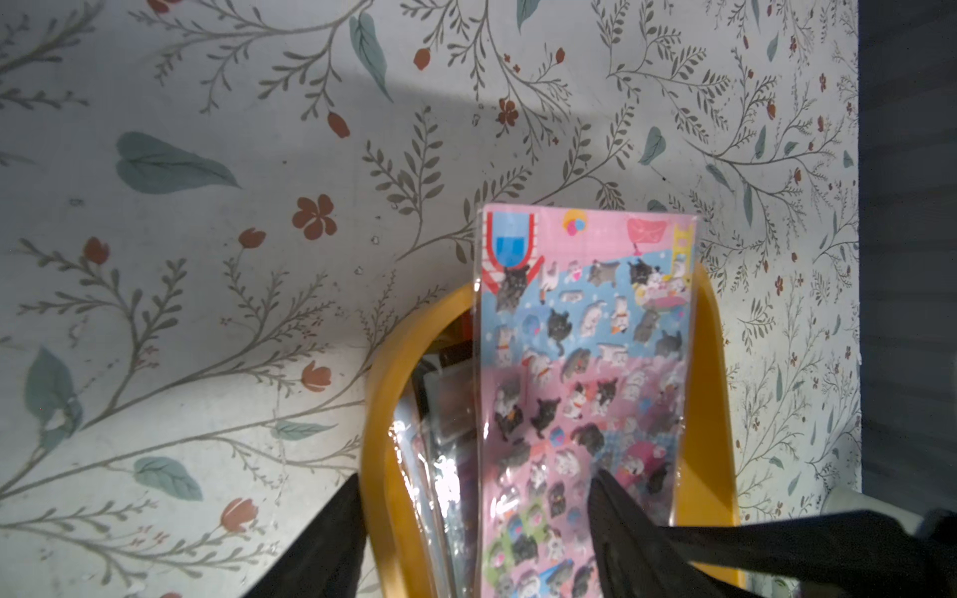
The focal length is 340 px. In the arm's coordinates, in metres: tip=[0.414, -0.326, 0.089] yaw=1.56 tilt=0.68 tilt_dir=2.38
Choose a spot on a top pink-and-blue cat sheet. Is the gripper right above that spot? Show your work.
Top pink-and-blue cat sheet: at (585, 337)
Going straight down, the gripper lands at: (473, 482)
Offset right in the image ≈ 0.037 m
Offset up in the image ≈ 0.038 m
Image right, in the arm's axes = (cos(yaw), sin(yaw)) = (cos(1.56), sin(1.56)) = (0.011, 1.000)
Image up, in the arm's axes = (-sin(yaw), cos(yaw)) = (-1.000, 0.011)
Move = offset right × image right + offset up × image up = 0.037 × (0.011, 1.000) + 0.038 × (-1.000, 0.011) = (-0.038, 0.037) m
Goal = tip + move = (0.414, -0.326) + (-0.038, 0.037) = (0.376, -0.289) m
Length of the move = √((-0.038)² + 0.037²) = 0.053 m
Lined up (within 0.02 m)? 0.053 ≥ 0.02, so no
